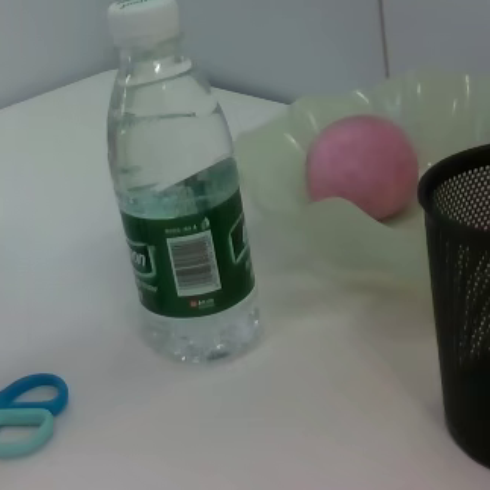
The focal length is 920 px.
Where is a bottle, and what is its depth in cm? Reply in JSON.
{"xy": [170, 143], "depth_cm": 41.7}
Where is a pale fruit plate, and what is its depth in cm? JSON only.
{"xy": [451, 113], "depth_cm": 57.9}
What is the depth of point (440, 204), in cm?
36.5
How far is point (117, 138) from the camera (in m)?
0.426
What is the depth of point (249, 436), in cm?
39.6
